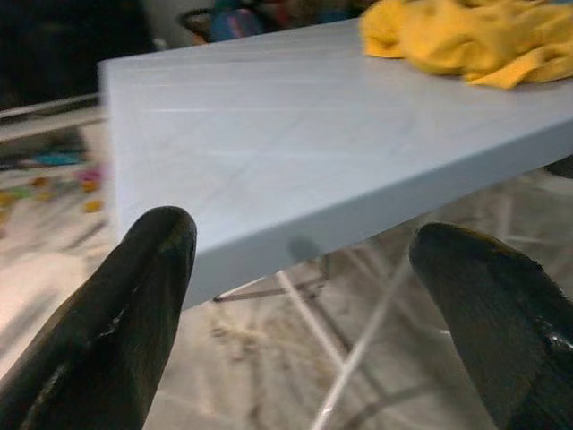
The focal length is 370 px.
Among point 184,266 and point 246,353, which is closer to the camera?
point 184,266

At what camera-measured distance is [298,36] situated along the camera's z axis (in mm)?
790

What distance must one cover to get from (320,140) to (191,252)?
21.7cm

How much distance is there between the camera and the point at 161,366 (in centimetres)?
7.9

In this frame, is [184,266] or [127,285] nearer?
[127,285]

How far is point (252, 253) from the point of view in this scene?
204 mm

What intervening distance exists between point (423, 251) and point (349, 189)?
0.134 metres

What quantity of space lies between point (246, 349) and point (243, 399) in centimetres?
12.8

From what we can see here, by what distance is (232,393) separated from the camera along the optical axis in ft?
2.825

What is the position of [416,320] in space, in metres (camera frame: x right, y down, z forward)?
(0.344, 0.285, 0.978)

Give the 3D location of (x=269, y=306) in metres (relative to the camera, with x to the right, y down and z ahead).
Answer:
(-0.056, 0.268, 1.057)

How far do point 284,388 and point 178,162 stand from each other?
29.01 inches

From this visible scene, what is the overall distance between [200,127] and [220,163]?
0.090 metres

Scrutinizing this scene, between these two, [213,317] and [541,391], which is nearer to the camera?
[541,391]

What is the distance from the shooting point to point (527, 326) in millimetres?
62

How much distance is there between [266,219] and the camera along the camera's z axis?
0.687 feet

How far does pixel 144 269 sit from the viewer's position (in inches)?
2.71

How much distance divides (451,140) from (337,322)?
79.4cm

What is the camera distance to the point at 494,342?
0.229ft

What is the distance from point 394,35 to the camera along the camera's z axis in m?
0.492

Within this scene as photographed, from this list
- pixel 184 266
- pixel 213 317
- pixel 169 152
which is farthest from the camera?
pixel 213 317

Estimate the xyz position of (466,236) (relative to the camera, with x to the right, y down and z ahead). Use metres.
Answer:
(0.041, 0.005, 0.084)

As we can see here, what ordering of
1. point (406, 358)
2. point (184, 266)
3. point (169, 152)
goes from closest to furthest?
1. point (184, 266)
2. point (169, 152)
3. point (406, 358)
